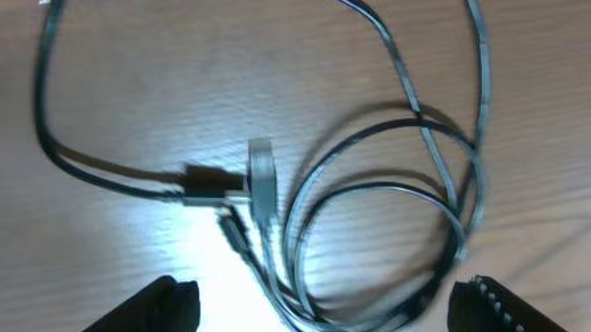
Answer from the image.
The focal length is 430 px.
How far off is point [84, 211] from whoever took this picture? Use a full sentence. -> The z-distance from the camera to point [84, 211] is 22.7 centimeters.
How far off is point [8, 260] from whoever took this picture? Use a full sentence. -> The z-distance from the camera to point [8, 260] is 22.9 centimeters.
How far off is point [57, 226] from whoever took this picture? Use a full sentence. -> The z-distance from the camera to point [57, 226] is 22.7 centimeters.
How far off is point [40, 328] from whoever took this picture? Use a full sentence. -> The z-distance from the camera to point [40, 328] is 24.6 centimeters.
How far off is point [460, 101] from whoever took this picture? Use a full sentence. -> The z-distance from the camera to point [460, 101] is 24.7 centimeters.
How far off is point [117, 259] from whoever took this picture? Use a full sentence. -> The z-distance from the camera to point [117, 259] is 24.1 centimeters.
